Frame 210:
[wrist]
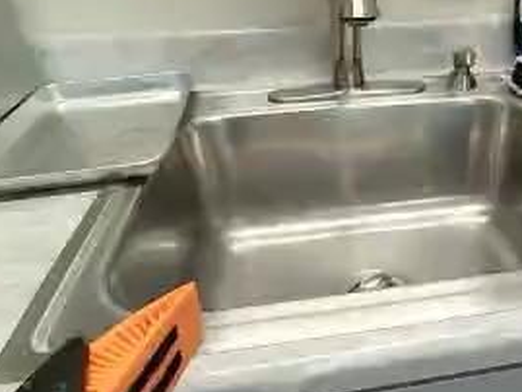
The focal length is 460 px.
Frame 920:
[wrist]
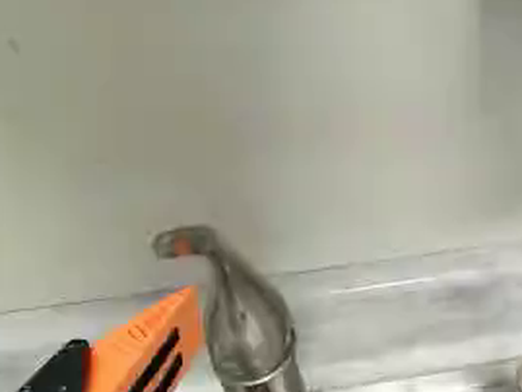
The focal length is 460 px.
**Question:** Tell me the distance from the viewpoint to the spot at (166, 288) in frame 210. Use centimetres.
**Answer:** 55.5

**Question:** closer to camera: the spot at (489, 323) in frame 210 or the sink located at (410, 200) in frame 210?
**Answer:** spot at (489, 323) in frame 210

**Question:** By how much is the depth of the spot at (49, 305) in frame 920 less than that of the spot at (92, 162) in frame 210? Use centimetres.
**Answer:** 24.8

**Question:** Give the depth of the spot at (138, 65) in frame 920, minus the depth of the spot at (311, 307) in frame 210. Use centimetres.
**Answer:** -10.0

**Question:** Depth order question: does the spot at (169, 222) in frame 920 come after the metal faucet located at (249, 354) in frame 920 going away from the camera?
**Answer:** yep

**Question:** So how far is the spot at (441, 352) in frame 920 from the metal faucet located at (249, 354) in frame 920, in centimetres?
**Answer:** 23.6

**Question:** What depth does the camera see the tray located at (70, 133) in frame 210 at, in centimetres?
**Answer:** 74.4

